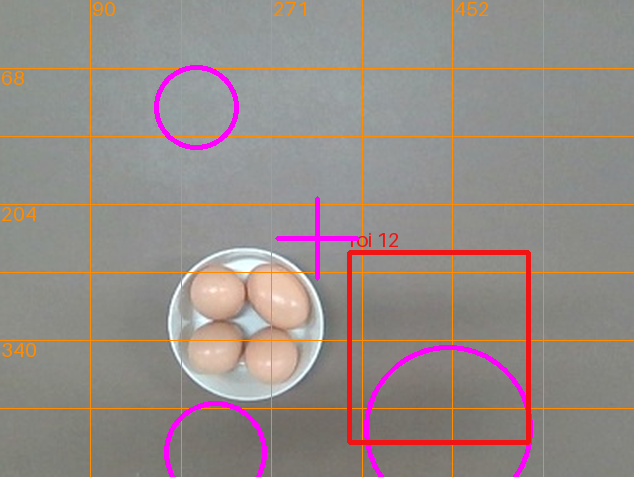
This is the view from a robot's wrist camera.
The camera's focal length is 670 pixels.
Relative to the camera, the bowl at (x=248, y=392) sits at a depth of 0.517 metres.
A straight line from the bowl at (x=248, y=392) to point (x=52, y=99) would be 0.282 metres long.
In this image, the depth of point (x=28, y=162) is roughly 0.543 metres.
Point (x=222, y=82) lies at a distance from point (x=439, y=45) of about 0.174 metres.
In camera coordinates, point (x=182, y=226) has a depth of 0.549 metres.
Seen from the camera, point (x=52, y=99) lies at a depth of 0.540 metres.
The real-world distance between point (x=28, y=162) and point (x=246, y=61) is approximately 0.195 metres.
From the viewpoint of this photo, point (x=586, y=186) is 0.554 metres away.
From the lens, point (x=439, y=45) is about 0.543 metres away.
